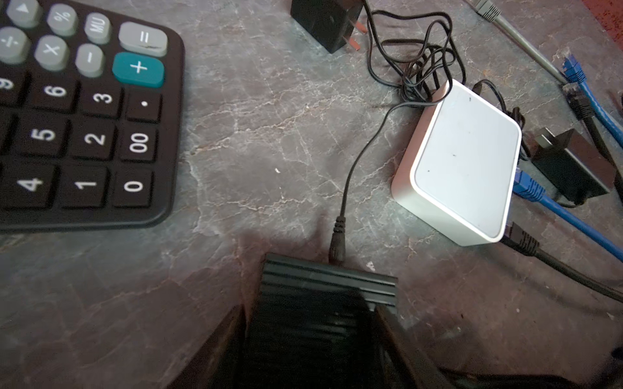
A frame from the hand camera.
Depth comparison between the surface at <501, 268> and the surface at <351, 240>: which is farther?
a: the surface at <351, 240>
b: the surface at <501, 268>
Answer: b
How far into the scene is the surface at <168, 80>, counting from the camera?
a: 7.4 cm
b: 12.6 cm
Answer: b
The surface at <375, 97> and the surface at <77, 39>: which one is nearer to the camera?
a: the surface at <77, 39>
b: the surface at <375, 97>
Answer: a
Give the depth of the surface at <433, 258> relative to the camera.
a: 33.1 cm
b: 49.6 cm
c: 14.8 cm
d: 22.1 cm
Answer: c
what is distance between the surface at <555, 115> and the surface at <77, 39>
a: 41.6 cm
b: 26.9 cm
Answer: a
